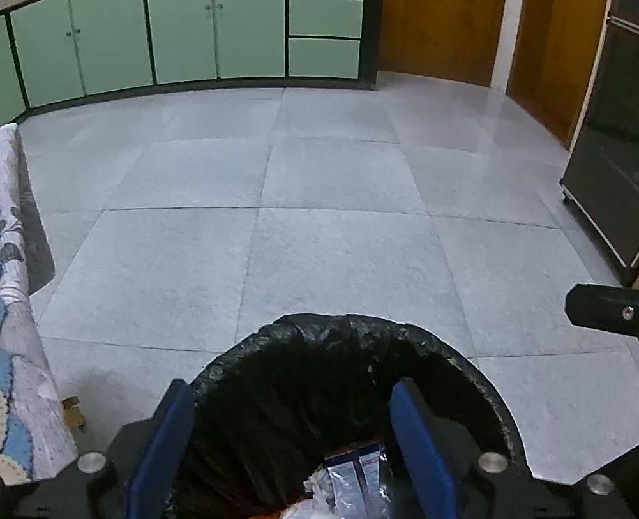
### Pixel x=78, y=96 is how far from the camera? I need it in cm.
186

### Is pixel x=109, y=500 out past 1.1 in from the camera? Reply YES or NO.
YES

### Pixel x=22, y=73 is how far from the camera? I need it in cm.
168

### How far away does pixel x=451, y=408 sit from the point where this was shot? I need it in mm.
378

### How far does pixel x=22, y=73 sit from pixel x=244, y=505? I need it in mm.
2588

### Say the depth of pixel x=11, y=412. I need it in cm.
10

